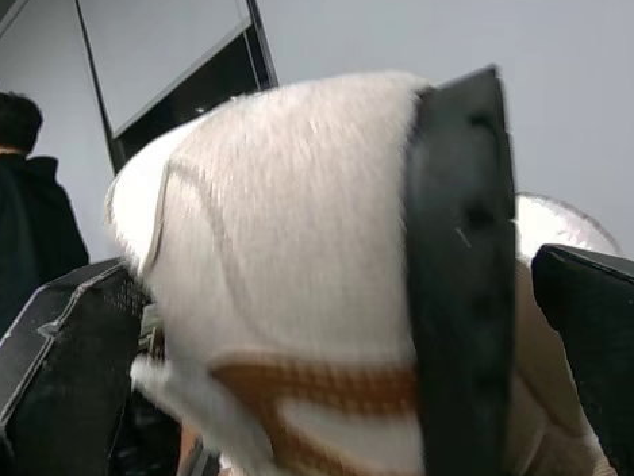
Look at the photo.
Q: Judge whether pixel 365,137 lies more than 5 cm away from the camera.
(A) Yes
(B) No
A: (A)
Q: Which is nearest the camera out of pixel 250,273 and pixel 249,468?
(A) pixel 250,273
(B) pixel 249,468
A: (A)
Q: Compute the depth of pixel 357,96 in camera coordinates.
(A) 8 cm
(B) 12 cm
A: (A)
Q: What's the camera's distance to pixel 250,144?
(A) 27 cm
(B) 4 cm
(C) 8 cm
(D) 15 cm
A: (C)
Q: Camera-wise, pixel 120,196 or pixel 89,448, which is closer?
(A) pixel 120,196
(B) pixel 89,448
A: (B)
